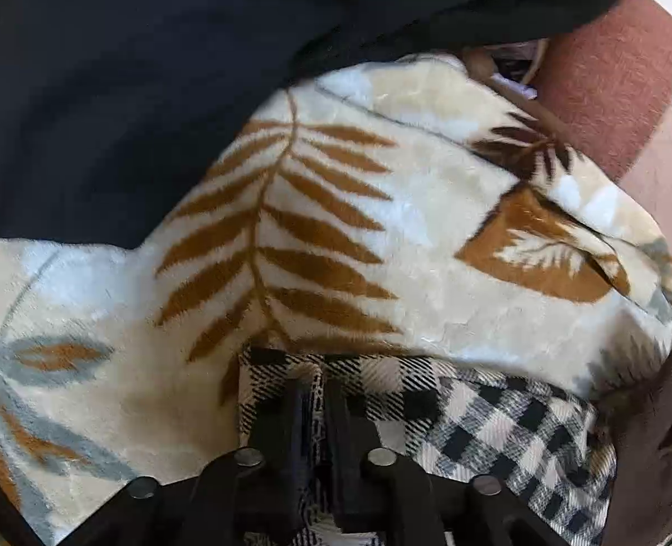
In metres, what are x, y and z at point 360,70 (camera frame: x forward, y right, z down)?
(0.163, 0.015, -0.112)

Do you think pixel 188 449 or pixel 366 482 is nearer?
pixel 366 482

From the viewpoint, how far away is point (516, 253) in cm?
16.8

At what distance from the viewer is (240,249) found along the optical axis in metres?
0.134

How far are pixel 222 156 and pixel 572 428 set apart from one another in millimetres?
213

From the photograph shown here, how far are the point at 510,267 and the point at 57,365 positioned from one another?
0.222 m

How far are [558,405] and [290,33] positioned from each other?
0.205 metres

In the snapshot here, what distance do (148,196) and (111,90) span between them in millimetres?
51

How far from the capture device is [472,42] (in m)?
0.170

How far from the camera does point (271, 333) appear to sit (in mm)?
124

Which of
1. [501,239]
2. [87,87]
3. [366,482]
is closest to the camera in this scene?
[366,482]

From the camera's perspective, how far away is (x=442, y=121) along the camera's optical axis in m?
0.160

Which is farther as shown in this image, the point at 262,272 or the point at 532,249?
the point at 532,249

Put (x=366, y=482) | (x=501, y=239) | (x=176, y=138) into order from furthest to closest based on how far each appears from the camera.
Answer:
(x=501, y=239)
(x=176, y=138)
(x=366, y=482)

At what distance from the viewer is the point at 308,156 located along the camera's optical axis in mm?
154

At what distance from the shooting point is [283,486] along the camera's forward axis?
6.5 cm

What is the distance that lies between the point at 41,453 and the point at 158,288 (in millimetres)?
90

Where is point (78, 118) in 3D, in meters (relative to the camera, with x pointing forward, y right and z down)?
(0.096, -0.100, -0.065)

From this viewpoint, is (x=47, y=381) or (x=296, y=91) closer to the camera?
(x=47, y=381)

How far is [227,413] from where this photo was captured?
0.110 metres

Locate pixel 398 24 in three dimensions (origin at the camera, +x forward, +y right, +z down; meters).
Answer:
(0.149, 0.037, -0.137)

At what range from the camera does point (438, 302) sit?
145mm
